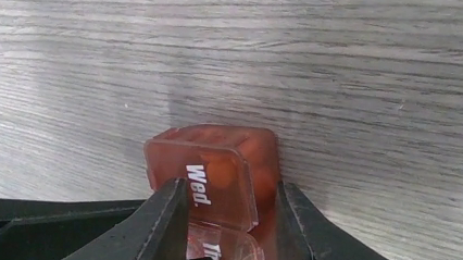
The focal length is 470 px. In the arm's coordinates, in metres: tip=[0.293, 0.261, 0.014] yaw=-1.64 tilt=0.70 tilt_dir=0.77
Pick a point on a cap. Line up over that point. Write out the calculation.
Cap: pixel (222, 156)
Spot straight below the gripper: (230, 191)
Gap right in the image ≈ 0.003 m
Gap up in the image ≈ 0.016 m
Image right, in the arm's axes = (cos(yaw), sin(yaw)) = (cos(-1.64), sin(-1.64)) = (-0.069, -0.998)
Image up, in the arm's axes = (-sin(yaw), cos(yaw)) = (0.998, -0.069)
Move = gap right × image right + gap up × image up = 0.003 × (-0.069, -0.998) + 0.016 × (0.998, -0.069) = (0.016, -0.004) m
Goal = tip + move = (0.293, 0.261) + (0.016, -0.004) = (0.309, 0.257) m
Length of the move = √(0.016² + (-0.004)²) = 0.016 m
Lined up before moving (within 0.02 m)? 0.016 < 0.02, so yes
